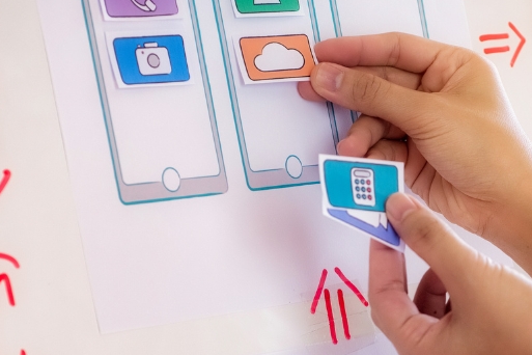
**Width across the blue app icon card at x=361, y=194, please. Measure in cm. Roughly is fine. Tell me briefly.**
The width across the blue app icon card at x=361, y=194 works out to 5 cm.

